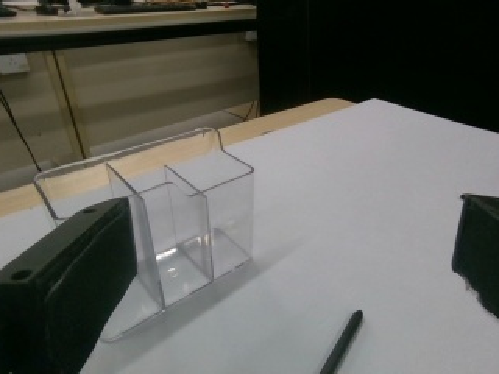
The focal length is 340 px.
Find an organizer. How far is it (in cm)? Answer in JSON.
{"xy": [197, 237], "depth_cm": 22.9}
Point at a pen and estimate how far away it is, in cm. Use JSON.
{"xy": [334, 359], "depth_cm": 20.7}
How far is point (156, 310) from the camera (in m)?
0.233
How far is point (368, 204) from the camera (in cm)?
35.8
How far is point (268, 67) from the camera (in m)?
1.387
